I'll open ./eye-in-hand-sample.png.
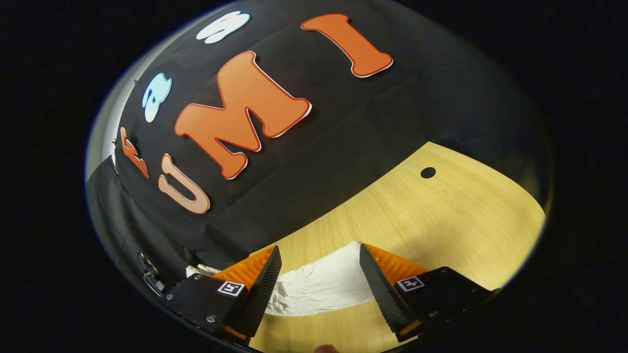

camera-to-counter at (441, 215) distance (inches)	12
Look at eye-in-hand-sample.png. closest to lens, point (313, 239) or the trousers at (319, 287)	trousers at (319, 287)
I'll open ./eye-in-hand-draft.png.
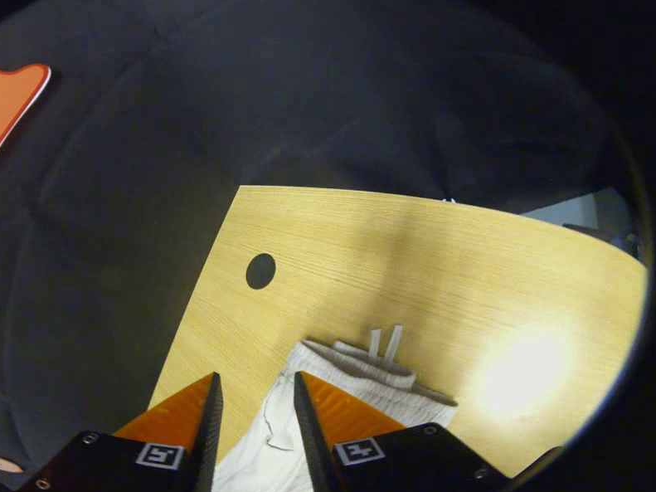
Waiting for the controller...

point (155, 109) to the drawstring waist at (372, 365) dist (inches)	17
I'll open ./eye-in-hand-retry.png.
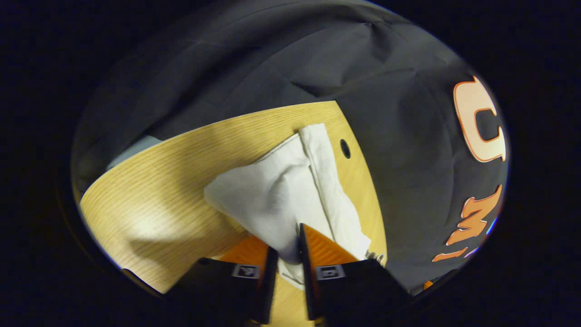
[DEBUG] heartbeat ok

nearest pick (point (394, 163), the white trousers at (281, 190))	white trousers at (281, 190)
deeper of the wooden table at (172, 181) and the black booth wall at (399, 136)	black booth wall
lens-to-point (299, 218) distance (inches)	6
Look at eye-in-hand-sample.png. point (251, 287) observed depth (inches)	3
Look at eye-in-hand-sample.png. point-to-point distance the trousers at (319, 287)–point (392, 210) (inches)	14
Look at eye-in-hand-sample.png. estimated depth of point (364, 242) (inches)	17
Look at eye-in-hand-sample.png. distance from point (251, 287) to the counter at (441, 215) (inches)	17
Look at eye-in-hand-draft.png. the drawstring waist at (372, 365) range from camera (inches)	9
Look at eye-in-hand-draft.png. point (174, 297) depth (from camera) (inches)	15
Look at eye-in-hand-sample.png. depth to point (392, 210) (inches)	18
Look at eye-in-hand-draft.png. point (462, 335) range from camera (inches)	8
